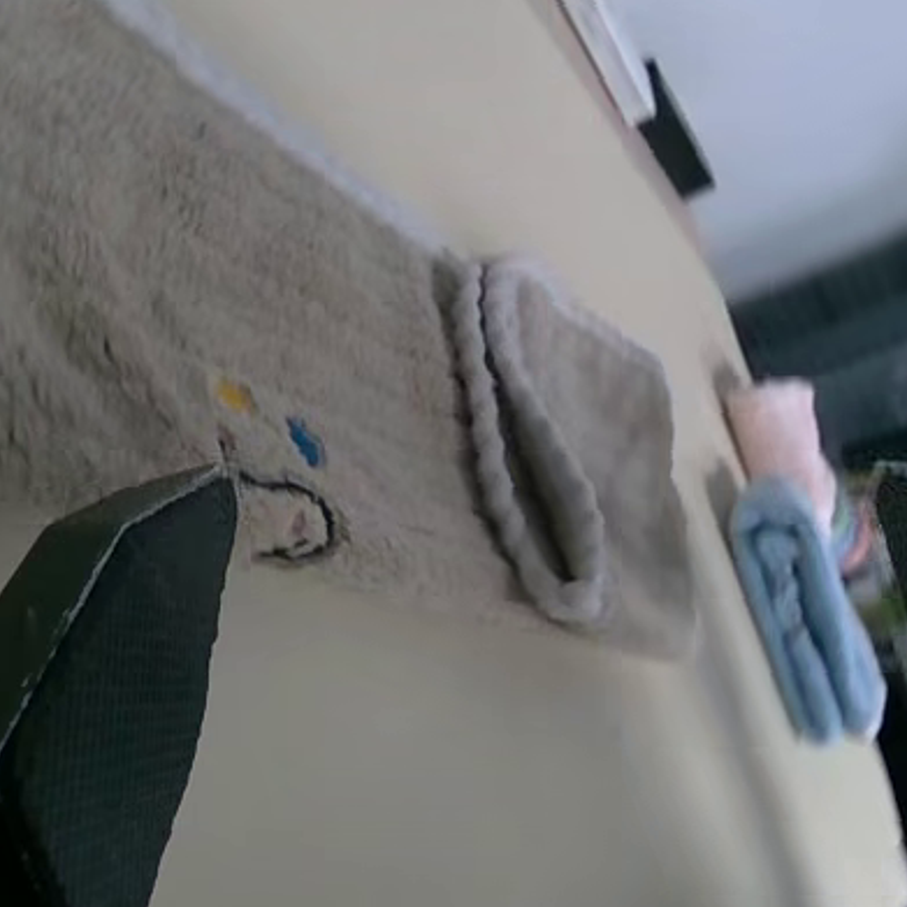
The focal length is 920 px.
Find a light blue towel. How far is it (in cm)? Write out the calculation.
Position in the image: (822, 655)
Opposite edges: (751, 483), (851, 733)
Apparent span = √((851 - 751)² + (733 - 483)²) = 269 px
Actual span ≈ 15.7 cm
Depth = focal length × actual span / apparent span = 920 × 15.7 / 269 = 53.7 cm
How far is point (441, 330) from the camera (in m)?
0.248
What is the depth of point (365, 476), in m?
0.190
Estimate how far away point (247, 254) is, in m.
0.180
